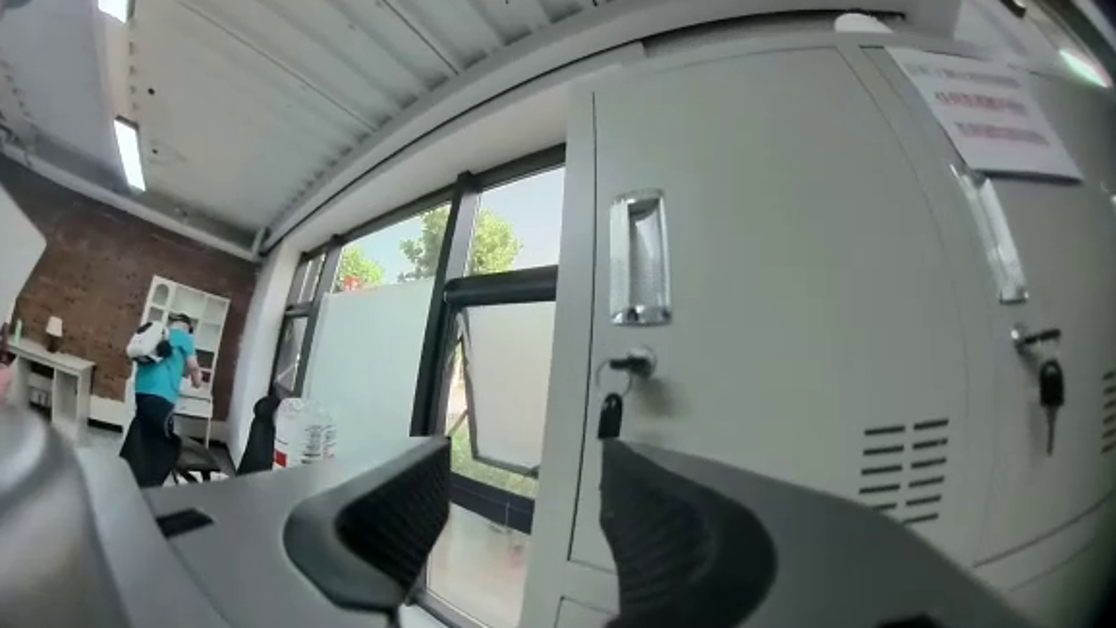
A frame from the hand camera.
What's the grasp width for the handle near [640, 298]? (in m) Digits only. 0.040
Give me the range from the camera to the handle near [640, 298]. (in m) Digits only. 0.190
